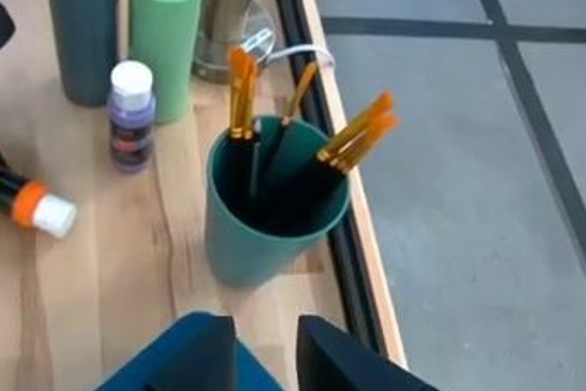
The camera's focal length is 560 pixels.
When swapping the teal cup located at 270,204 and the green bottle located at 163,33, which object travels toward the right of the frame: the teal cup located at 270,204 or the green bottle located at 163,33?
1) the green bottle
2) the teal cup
1
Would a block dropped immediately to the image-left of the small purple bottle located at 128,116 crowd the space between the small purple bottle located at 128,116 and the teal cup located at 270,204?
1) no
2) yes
1
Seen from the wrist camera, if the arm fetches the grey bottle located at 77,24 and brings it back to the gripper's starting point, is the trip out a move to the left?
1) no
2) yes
2
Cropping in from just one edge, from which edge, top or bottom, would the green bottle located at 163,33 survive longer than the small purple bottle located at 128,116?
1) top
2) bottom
2
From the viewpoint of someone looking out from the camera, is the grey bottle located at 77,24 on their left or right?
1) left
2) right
1
